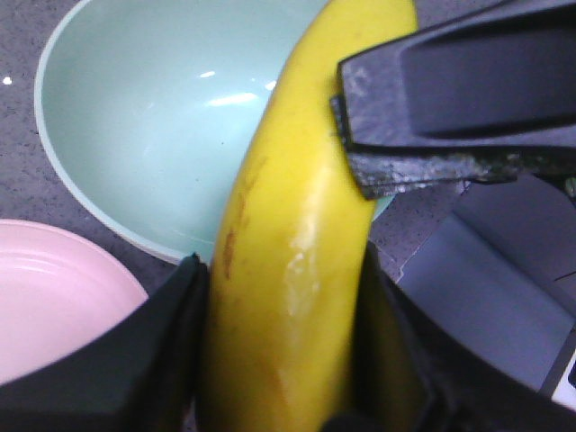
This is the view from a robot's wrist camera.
the spot at (126, 189) distance from viewpoint ... 257 millimetres.
the spot at (438, 124) distance from viewpoint ... 96 millimetres.
the spot at (256, 89) distance from viewpoint ... 325 millimetres.
the spot at (189, 81) distance from viewpoint ... 312 millimetres.
the spot at (364, 400) distance from viewpoint ... 101 millimetres.
the spot at (330, 153) distance from viewpoint ... 106 millimetres.
